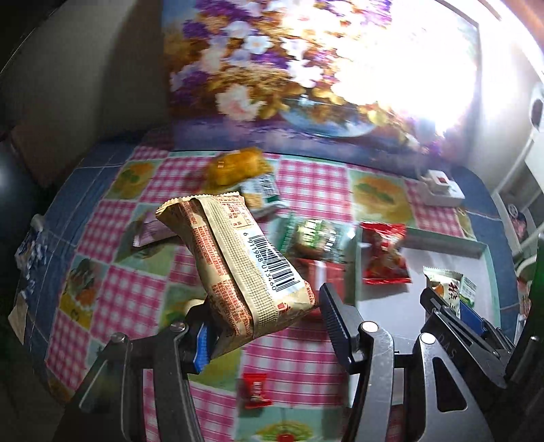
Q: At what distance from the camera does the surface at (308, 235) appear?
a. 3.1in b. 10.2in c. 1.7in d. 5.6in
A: b
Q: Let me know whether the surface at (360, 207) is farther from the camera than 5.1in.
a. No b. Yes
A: b
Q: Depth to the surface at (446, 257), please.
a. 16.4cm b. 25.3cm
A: b
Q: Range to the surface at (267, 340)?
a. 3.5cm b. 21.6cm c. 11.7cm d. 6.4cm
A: b
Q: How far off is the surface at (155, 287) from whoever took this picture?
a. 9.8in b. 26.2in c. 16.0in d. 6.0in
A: a
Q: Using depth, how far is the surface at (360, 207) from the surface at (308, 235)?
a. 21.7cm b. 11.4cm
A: b
